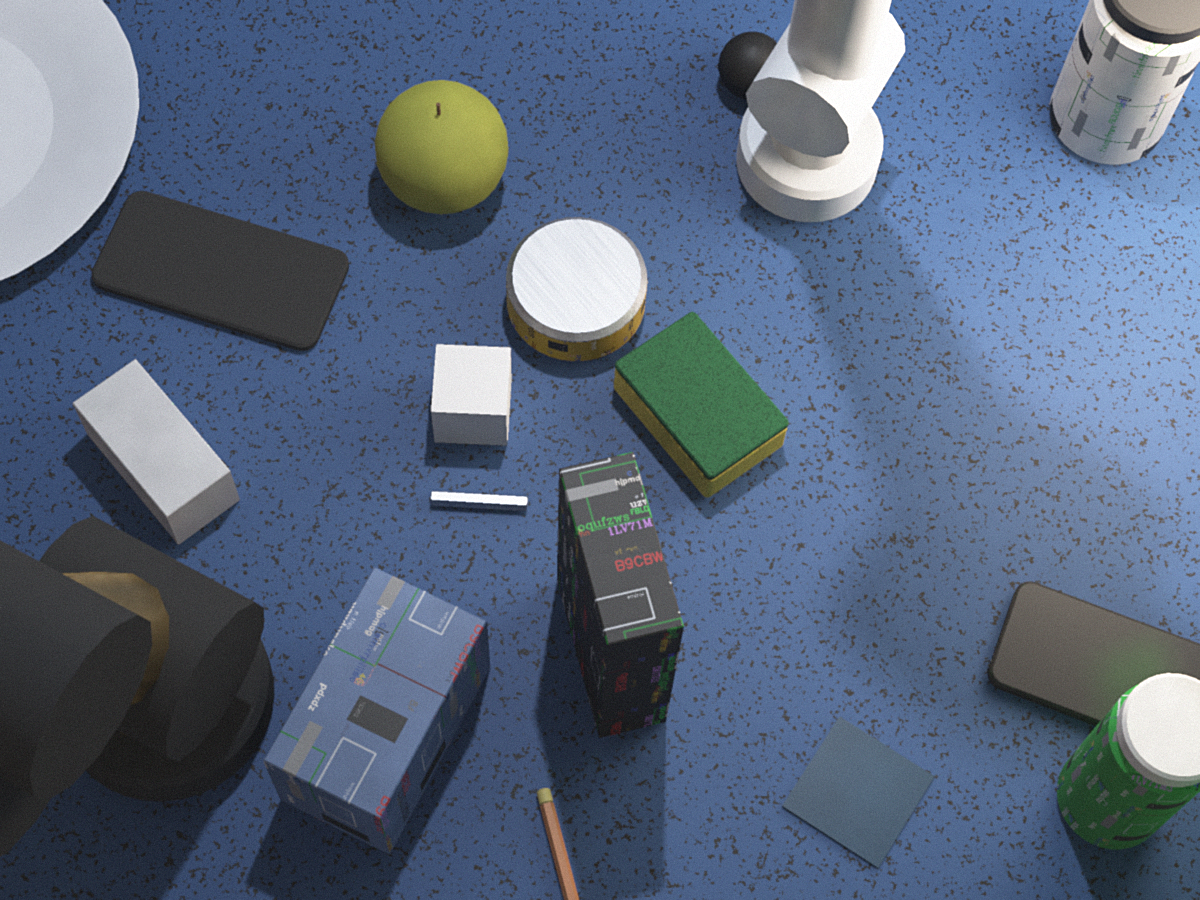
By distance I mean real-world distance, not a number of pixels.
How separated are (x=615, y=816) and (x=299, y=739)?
18.7cm

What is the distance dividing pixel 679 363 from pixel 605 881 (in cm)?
30.4

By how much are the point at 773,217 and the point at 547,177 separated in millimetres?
145

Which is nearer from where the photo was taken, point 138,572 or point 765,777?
point 138,572

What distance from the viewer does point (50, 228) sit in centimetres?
129.0

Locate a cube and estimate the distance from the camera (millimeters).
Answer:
(471, 394), 1224 millimeters

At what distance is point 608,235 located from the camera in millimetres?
1278

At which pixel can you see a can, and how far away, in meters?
(576, 289), 1.263 meters

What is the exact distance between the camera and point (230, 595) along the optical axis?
1076 mm

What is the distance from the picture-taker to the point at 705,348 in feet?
4.103

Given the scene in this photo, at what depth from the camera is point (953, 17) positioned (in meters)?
1.392

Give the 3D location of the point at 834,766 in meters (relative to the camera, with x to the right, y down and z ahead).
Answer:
(0.131, 0.177, 1.182)

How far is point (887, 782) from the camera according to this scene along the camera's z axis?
117.9 centimetres

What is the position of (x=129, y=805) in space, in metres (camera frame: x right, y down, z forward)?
(-0.259, 0.196, 1.165)

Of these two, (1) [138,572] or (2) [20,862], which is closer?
(1) [138,572]

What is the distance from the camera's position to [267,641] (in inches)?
47.45

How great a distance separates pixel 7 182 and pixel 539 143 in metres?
0.333

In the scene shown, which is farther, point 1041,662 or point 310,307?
point 310,307

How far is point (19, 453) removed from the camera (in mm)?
1248
